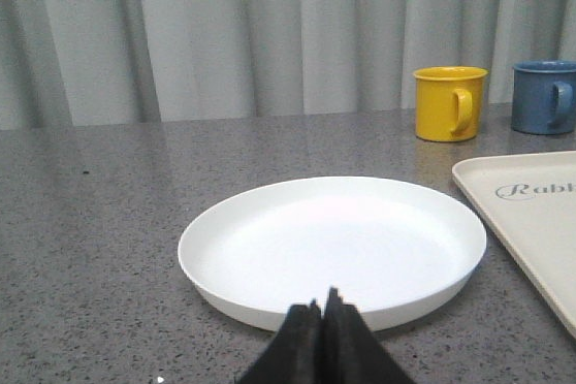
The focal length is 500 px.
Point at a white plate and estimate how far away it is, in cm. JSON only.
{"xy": [333, 249], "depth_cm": 33.7}
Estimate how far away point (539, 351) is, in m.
0.233
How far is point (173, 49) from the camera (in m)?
0.677
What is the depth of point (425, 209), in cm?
36.2
